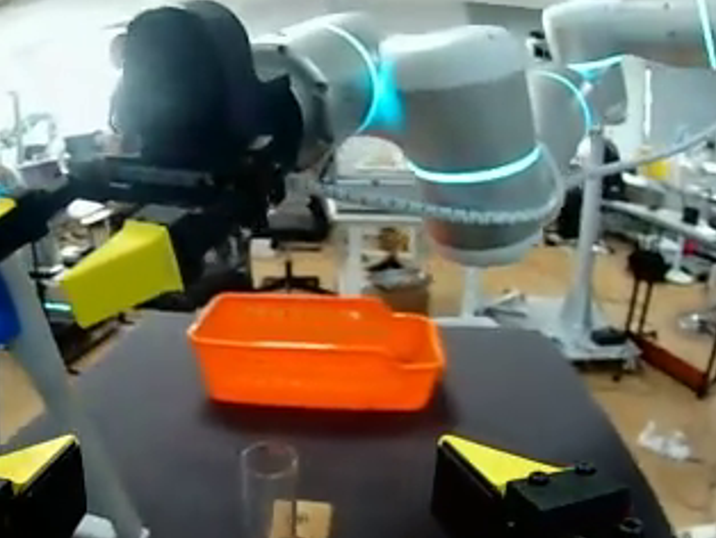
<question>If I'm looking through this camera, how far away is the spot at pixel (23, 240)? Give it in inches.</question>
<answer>7.6</answer>
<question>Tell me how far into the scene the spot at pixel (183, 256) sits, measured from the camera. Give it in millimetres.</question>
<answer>164</answer>
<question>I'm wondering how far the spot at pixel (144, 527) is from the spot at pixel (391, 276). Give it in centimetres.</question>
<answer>233.9</answer>
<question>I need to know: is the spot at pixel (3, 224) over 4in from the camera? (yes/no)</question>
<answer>Yes</answer>
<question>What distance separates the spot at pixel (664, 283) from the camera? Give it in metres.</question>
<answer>3.598</answer>
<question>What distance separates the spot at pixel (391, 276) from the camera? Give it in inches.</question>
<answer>103.5</answer>
